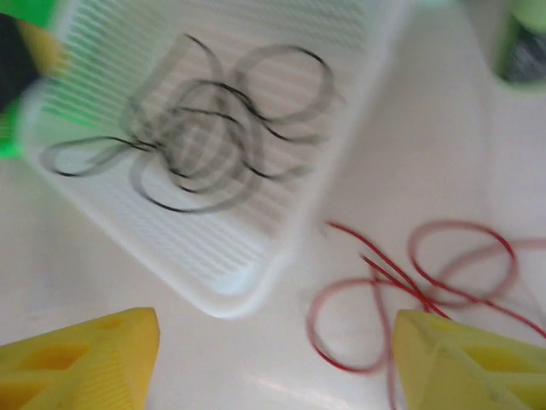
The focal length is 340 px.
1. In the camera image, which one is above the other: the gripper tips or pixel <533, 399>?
The gripper tips
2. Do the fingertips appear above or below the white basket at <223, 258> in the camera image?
Below
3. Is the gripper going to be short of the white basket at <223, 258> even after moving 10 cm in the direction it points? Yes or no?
Yes
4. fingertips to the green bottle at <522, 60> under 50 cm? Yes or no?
Yes
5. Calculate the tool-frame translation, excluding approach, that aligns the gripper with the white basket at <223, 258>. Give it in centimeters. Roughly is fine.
Left 4 cm; down 10 cm
